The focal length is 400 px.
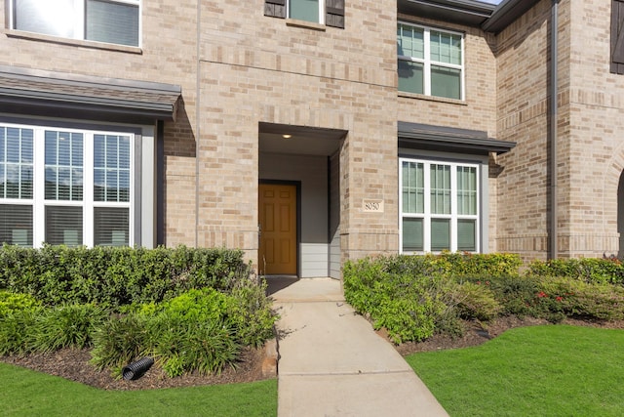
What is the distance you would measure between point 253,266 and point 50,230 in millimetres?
3142

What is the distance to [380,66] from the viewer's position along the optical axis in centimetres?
772

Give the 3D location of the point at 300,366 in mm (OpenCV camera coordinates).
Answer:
(-130, 1827, 4586)

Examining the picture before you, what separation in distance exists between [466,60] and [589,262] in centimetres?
550

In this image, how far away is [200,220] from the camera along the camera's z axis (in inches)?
261

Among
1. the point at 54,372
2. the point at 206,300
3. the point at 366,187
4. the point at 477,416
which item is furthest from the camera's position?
the point at 366,187

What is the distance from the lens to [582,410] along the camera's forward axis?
366cm

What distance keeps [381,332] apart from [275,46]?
522 cm

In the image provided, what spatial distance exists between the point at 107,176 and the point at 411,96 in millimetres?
6737

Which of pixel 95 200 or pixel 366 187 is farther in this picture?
pixel 366 187

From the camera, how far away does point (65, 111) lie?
6094 millimetres

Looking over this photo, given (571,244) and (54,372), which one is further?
(571,244)

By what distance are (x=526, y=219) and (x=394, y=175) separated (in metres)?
3.79

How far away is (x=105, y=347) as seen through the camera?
14.2 ft

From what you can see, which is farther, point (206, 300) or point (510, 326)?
point (510, 326)

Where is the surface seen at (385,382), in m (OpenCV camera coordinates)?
(0.80, 1.88, 4.29)

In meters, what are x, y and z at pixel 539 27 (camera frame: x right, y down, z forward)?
(5.25, -4.16, 9.15)

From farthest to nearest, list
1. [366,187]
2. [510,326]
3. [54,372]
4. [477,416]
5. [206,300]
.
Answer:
[366,187] → [510,326] → [206,300] → [54,372] → [477,416]

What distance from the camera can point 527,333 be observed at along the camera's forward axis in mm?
5684

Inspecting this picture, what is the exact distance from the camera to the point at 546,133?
8898 mm

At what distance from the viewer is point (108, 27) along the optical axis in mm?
6965

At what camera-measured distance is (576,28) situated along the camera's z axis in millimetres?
8438

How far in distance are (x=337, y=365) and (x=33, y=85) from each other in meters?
6.01
